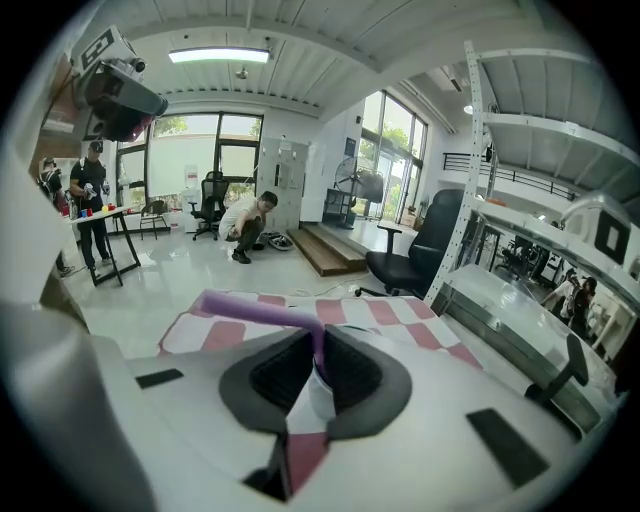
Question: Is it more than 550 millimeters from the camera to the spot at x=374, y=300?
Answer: Nope.

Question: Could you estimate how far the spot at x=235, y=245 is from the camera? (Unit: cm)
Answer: The spot at x=235, y=245 has a depth from the camera of 224.1 centimeters.

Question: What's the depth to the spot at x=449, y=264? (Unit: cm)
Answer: The z-distance from the camera to the spot at x=449, y=264 is 57.9 centimeters.

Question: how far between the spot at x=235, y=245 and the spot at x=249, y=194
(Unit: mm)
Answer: The distance from the spot at x=235, y=245 to the spot at x=249, y=194 is 1538 millimeters.

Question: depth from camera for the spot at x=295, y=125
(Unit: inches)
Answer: The distance between the lens and the spot at x=295, y=125 is 101.9 inches.

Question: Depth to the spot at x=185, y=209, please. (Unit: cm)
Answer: In camera coordinates, the spot at x=185, y=209 has a depth of 224.8 centimeters.

